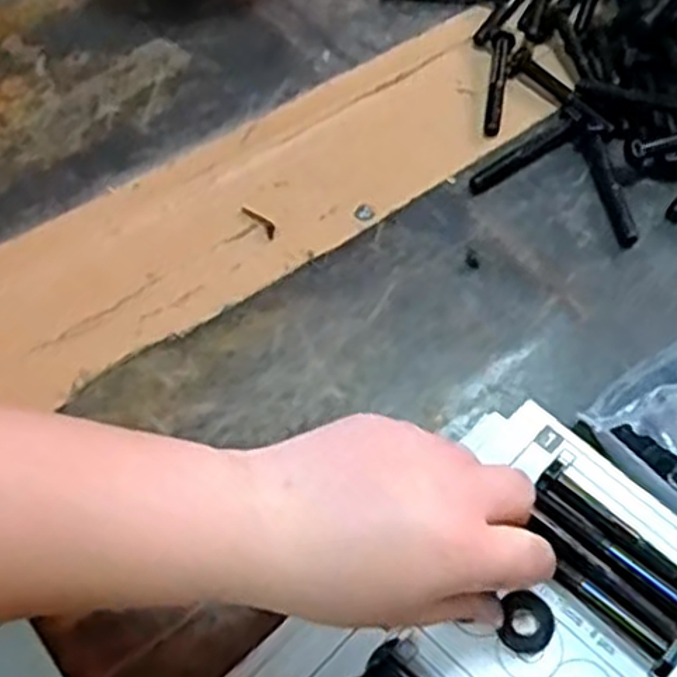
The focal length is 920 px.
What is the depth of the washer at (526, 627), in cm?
36.2
